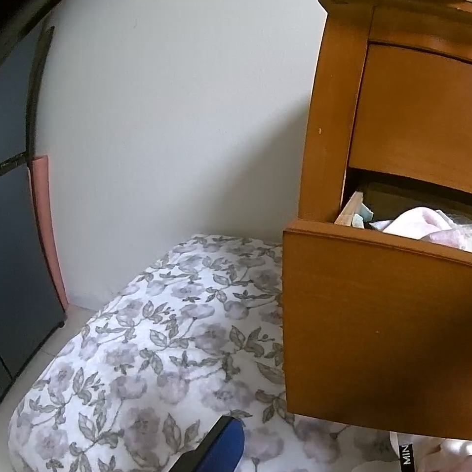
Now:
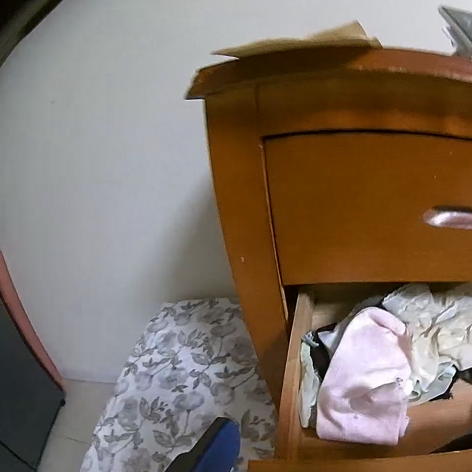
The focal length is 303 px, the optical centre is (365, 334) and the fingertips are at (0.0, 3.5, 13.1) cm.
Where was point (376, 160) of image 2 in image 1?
[455, 78]
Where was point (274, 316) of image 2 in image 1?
[332, 193]
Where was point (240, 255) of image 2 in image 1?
[320, 126]
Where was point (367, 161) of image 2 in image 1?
[448, 77]
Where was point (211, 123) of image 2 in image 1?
[330, 20]
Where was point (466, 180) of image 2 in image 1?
out of view
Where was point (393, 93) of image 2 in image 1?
out of view
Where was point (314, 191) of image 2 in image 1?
[400, 88]
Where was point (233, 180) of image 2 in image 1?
[337, 62]
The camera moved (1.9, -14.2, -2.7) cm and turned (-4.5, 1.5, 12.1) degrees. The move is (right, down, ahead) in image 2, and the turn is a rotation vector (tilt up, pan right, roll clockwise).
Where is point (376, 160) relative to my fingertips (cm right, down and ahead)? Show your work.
In image 1: (455, 78)
Lens distortion: too large to triangulate
Depth by eye ≈ 22.0 cm
Right of the camera ≈ 0.9 cm
Down from the camera ≈ -14.3 cm
Offset = (right, down, depth) − fingertips = (0.9, -14.3, 22.0) − (0.0, 3.5, 13.1) = (0.9, -17.8, 8.9) cm
Would closing now pinch that exact spot? no
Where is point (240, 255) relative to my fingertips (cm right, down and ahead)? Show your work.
In image 1: (320, 126)
Lens distortion: too large to triangulate
Depth by eye ≈ 26.4 cm
Right of the camera ≈ -11.8 cm
Down from the camera ≈ -7.5 cm
Offset = (right, down, depth) − fingertips = (-11.8, -7.5, 26.4) − (0.0, 3.5, 13.1) = (-11.8, -11.0, 13.3) cm
Would closing now pinch that exact spot? no
